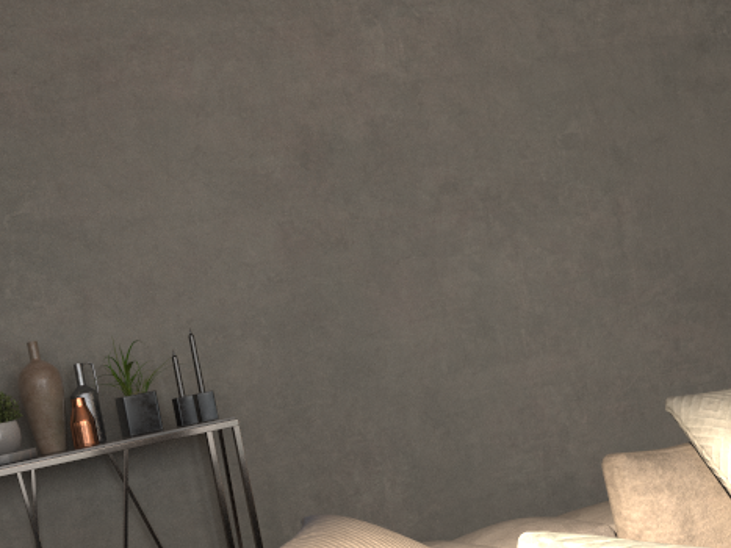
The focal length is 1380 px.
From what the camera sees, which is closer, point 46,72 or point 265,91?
point 46,72

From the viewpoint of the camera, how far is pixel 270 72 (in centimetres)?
490

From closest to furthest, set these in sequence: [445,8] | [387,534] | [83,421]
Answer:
1. [387,534]
2. [83,421]
3. [445,8]

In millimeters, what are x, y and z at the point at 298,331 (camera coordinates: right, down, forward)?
(-235, 200, 4810)

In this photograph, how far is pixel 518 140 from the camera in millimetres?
5290

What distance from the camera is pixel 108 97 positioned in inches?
183

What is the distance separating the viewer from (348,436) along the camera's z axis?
484 cm

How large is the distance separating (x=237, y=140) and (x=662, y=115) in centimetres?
179

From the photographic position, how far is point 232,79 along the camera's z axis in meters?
4.83

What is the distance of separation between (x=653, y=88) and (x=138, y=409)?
2501 mm

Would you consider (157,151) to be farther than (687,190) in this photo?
No

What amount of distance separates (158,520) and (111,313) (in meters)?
0.70

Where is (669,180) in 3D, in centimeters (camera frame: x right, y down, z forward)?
(118, -36, 555)

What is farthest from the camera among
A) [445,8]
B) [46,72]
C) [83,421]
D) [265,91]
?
[445,8]

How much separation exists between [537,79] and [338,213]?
1001mm

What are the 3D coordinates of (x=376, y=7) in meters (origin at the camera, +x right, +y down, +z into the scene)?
(0.04, -0.97, 5.11)

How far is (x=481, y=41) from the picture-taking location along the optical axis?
17.3ft

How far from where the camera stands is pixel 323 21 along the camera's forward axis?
501 cm

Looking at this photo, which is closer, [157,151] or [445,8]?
[157,151]

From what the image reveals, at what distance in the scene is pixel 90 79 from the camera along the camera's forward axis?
182 inches

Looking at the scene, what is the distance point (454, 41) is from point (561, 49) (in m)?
0.46

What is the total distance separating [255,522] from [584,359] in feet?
5.21

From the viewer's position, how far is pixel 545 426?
5173mm
